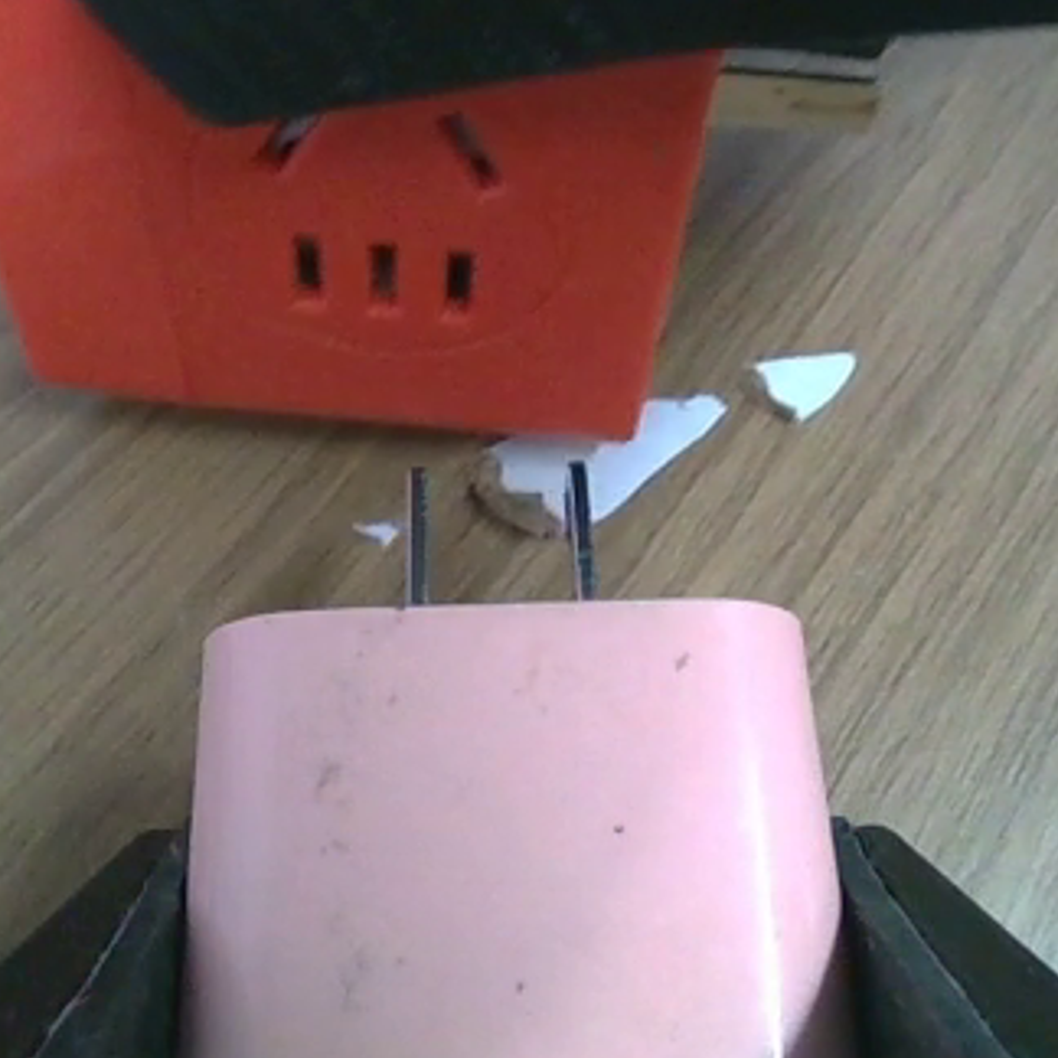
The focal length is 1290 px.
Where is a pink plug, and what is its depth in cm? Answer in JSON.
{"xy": [517, 961], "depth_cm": 7.3}
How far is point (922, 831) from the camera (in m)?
0.117
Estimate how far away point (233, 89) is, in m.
0.084
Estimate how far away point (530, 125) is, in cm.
9.3
